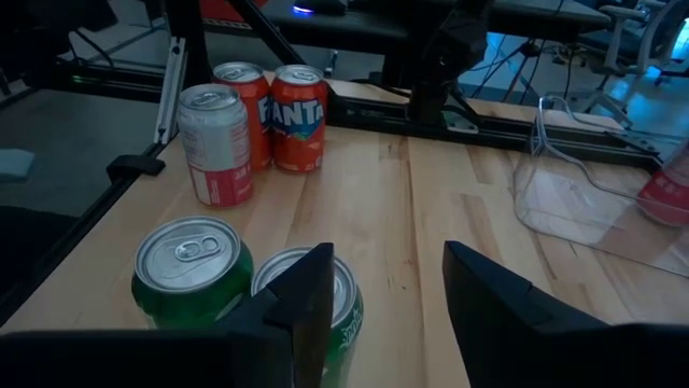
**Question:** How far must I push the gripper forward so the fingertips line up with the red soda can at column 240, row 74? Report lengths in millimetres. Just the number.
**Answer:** 309

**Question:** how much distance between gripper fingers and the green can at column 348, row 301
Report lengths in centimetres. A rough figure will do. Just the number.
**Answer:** 8

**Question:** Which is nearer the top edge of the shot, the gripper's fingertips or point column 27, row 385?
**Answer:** the gripper's fingertips

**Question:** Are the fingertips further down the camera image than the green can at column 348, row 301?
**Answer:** no

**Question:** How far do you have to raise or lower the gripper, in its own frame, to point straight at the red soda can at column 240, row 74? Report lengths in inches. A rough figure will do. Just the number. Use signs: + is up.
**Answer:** 2

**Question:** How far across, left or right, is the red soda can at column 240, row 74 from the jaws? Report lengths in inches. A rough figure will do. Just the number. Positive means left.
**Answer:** 5

